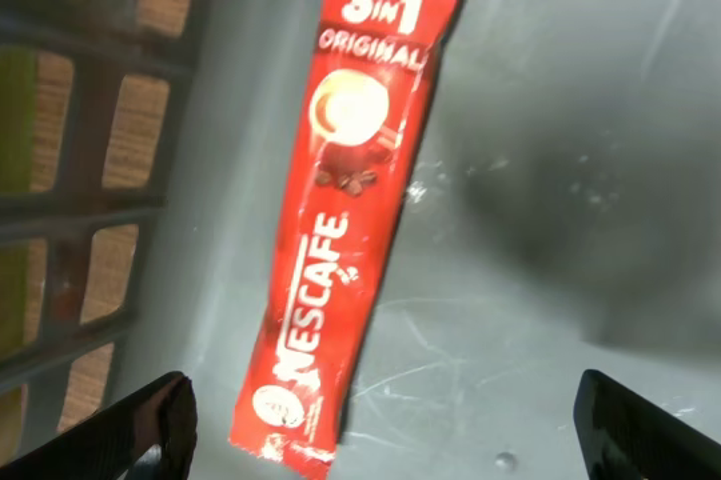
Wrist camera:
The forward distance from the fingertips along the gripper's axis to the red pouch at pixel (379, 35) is 0.037 m.
